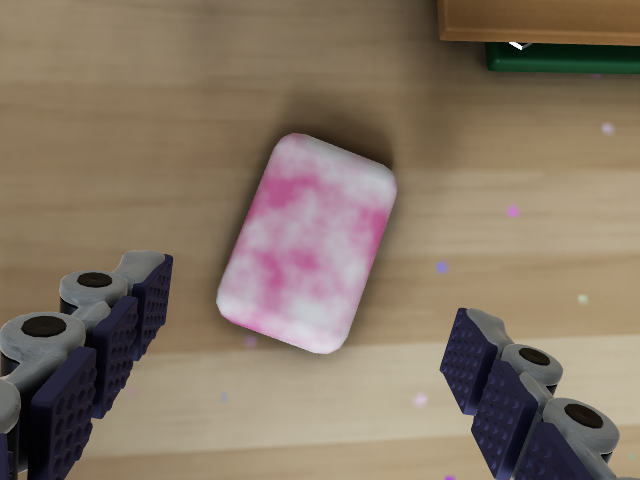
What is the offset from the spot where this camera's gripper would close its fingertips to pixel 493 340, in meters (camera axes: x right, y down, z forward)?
(0.049, 0.000, -0.008)

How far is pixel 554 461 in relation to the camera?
3.94 inches

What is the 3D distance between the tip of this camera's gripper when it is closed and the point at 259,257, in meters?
0.076

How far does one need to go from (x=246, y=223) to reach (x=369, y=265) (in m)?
0.056

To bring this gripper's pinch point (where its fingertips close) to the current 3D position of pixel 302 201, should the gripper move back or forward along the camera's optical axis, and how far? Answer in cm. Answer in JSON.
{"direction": "forward", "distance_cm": 7.5}

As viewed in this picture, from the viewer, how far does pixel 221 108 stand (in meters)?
0.250

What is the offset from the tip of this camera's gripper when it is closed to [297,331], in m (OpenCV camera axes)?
(-0.007, 0.011, 0.069)

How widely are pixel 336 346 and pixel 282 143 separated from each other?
0.298 ft

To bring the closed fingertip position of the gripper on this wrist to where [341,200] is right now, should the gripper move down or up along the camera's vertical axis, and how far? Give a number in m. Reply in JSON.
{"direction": "up", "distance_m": 0.043}

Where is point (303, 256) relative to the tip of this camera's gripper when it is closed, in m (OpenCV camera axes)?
(-0.005, -0.019, 0.072)

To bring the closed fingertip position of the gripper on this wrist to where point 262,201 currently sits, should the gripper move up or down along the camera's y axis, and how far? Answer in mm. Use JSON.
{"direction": "up", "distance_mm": 43}

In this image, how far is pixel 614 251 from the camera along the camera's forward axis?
0.860 feet

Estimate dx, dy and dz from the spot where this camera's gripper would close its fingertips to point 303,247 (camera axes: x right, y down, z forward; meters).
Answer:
(-0.005, -0.023, 0.072)

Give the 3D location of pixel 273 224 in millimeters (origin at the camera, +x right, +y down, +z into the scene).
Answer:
(-20, -7, 220)

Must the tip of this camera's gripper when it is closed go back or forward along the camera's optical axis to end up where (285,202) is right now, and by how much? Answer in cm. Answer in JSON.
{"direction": "forward", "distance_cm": 7.4}

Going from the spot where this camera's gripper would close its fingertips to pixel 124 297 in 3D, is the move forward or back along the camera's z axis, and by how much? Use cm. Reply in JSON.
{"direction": "back", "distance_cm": 2.5}

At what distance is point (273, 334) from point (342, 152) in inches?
3.33

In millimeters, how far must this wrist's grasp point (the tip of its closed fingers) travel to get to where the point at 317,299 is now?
70

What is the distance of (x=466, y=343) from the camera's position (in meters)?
0.149

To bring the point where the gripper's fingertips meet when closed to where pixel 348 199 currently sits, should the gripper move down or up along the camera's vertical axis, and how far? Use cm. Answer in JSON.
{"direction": "up", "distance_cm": 4.4}
